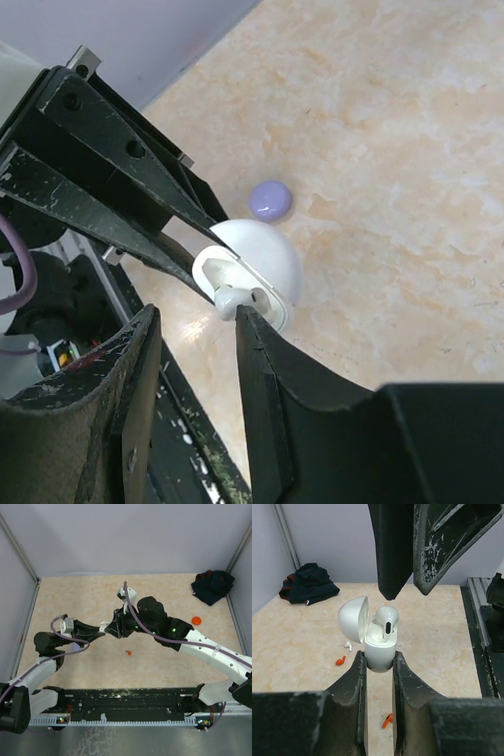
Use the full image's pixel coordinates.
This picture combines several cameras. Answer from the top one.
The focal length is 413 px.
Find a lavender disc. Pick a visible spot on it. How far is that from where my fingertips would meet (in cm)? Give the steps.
Where the fingertips would meet: pixel (200, 311), depth ~ 14.9 cm
Lavender disc: pixel (272, 197), depth ~ 47.3 cm
Forward = object depth - fingertip depth = 47.3 - 14.9 = 32.4 cm
Right of the fingertips ~ 7.4 cm
Down from the fingertips ~ -8.6 cm
Straight-line distance = sqrt(forward**2 + right**2 + down**2) = sqrt(32.4**2 + 7.4**2 + (-8.6)**2) = 34.3 cm
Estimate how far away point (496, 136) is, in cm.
41.1
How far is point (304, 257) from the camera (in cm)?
45.8
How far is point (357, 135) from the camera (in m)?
0.476
